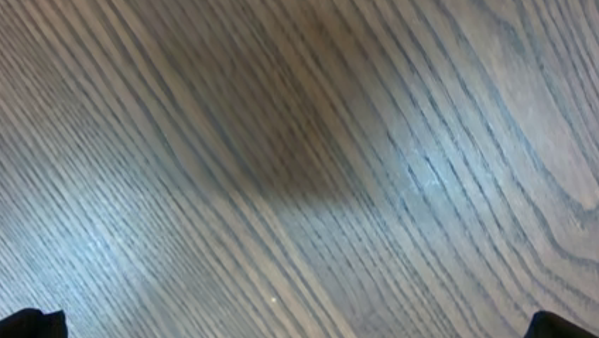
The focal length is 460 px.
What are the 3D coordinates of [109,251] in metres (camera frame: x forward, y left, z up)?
(0.212, 0.090, -0.039)

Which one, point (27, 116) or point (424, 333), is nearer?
point (27, 116)

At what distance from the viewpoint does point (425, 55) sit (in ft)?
0.627

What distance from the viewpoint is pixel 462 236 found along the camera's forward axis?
8.25 inches

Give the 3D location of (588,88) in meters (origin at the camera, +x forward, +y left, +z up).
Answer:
(0.194, -0.119, 0.033)

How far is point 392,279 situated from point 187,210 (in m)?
0.100

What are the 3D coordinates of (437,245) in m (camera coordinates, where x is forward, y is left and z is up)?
(0.211, -0.062, -0.035)

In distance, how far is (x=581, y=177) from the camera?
203mm

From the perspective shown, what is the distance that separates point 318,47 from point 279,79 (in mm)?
21

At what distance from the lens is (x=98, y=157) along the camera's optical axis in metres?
0.202

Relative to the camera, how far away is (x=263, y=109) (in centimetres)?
19.6

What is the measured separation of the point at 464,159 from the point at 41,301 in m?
0.211

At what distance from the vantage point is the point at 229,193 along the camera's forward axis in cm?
20.5

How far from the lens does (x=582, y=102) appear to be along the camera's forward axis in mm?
196

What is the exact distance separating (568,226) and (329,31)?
0.446 ft

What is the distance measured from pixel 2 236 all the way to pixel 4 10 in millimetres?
104

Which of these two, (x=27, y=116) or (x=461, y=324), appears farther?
(x=461, y=324)

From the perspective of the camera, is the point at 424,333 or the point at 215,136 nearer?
the point at 215,136

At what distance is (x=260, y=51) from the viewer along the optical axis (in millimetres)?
191

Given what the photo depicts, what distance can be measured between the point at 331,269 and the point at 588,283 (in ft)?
0.387

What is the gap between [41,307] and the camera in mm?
219
